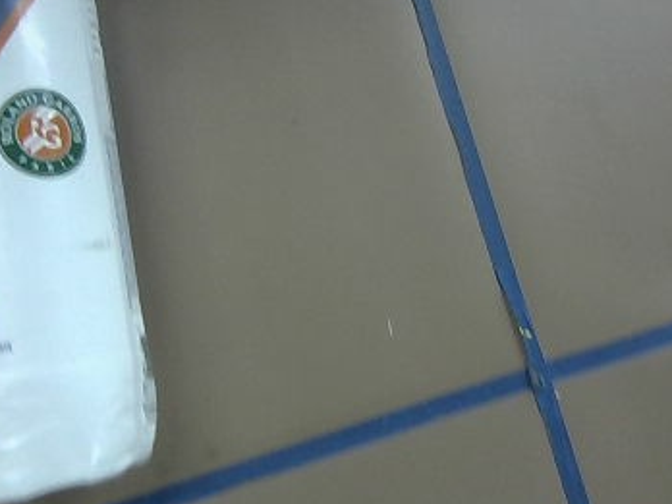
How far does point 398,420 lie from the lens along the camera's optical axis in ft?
1.258

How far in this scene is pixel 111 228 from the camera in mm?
305

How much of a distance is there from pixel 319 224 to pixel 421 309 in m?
0.058

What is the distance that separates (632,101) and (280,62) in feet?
0.566

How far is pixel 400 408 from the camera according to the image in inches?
15.14

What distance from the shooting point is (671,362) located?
1.370ft

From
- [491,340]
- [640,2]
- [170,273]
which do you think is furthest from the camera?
[640,2]

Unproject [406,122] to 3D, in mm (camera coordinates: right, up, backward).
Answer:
(32, 58, -400)

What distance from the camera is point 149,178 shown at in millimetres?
371

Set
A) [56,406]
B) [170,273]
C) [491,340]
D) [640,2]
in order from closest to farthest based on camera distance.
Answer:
[56,406], [170,273], [491,340], [640,2]

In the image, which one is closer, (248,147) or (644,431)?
(248,147)

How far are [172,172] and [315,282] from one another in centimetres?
7.5

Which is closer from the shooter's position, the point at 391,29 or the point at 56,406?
the point at 56,406

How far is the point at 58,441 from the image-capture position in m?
0.284

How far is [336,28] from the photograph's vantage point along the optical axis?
39.8cm

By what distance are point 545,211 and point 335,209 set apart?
0.100m

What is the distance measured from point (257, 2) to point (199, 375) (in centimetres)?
16.2

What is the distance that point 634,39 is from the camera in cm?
43.4

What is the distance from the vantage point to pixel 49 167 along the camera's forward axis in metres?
0.292

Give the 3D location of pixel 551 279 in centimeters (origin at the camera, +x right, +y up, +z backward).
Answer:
(9.8, -1.2, -40.8)

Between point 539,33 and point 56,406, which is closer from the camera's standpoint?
point 56,406

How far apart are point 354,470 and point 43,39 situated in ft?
0.682

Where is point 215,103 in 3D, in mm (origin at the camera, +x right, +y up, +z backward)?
(-51, 63, -381)
